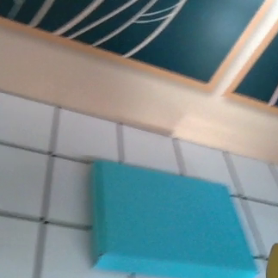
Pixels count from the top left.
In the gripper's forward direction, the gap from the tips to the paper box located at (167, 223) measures 23.9 cm.
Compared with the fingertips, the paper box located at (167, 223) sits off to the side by 6.1 cm right.
